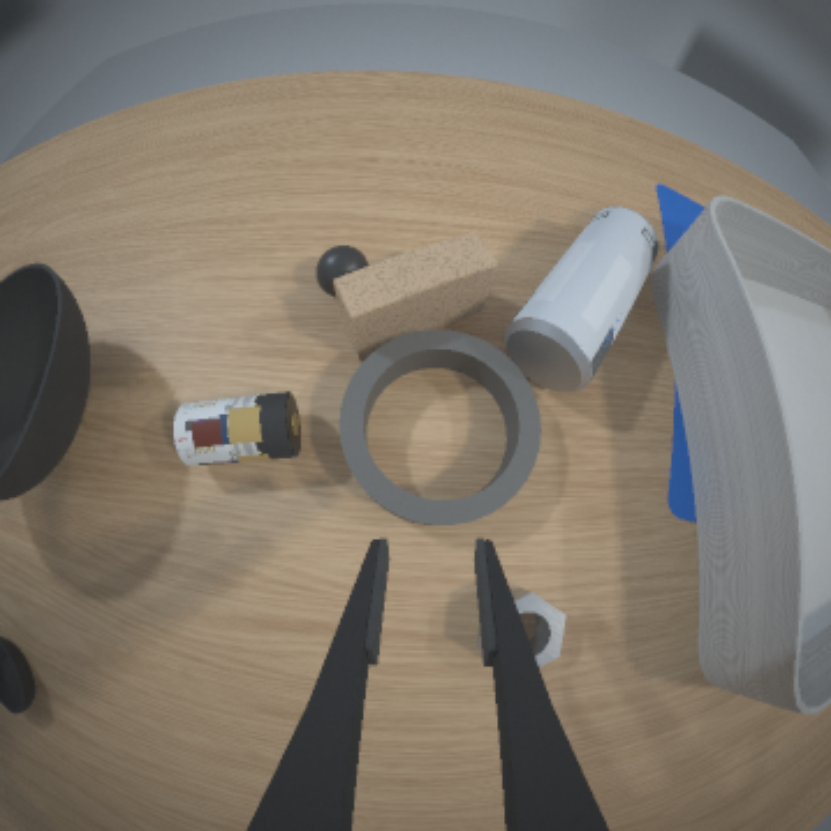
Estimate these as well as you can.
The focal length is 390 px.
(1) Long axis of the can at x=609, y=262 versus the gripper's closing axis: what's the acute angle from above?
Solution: 53°
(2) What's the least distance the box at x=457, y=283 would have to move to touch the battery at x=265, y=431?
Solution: 4.1cm
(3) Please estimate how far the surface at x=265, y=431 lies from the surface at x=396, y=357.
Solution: 7.4cm
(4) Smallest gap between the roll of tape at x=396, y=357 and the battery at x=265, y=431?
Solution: 2.2cm
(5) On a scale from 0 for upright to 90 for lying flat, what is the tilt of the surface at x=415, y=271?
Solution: 90°
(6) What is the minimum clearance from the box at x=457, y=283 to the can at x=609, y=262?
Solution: 2.1cm
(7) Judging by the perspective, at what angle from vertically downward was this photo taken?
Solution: 17°
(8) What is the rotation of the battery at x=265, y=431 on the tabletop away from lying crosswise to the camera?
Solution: 7°
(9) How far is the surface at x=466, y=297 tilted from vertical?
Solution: 0°
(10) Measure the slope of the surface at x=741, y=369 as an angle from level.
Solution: 90°
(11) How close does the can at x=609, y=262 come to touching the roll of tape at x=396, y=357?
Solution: 0.8cm
